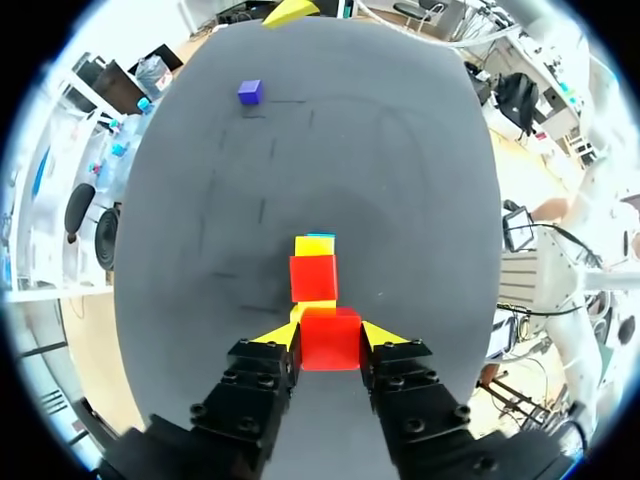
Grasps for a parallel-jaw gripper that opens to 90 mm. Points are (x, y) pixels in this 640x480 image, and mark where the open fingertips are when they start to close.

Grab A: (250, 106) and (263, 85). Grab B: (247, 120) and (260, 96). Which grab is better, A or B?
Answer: A

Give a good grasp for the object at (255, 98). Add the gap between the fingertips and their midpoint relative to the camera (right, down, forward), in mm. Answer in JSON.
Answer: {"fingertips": [[237, 97], [267, 94]], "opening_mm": 53, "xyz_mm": [-123, -237, 258]}

